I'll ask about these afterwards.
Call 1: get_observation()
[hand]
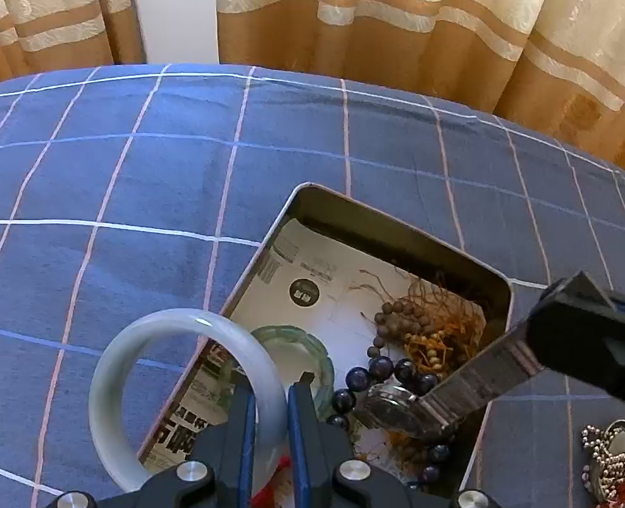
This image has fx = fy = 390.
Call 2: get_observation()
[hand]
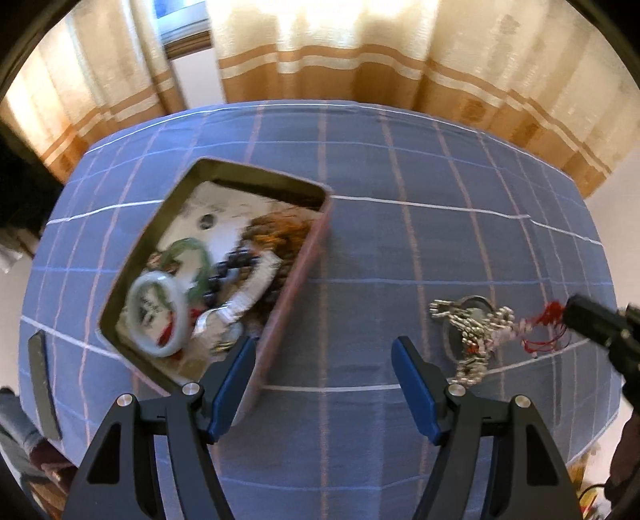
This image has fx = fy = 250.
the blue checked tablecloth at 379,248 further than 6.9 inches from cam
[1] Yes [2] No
[1] Yes

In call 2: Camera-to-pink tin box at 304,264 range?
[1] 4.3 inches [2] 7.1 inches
[2] 7.1 inches

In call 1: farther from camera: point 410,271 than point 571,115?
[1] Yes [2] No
[2] No

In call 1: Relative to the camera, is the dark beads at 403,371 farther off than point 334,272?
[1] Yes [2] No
[2] No

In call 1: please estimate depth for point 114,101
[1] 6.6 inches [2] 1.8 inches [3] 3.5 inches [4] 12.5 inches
[4] 12.5 inches

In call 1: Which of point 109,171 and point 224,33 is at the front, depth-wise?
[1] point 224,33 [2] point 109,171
[2] point 109,171

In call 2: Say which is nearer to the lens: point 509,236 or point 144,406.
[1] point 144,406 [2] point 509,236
[1] point 144,406

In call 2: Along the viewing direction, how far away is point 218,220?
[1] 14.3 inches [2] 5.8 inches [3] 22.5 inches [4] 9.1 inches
[4] 9.1 inches

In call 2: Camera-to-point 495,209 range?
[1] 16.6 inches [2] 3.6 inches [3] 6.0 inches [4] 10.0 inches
[4] 10.0 inches

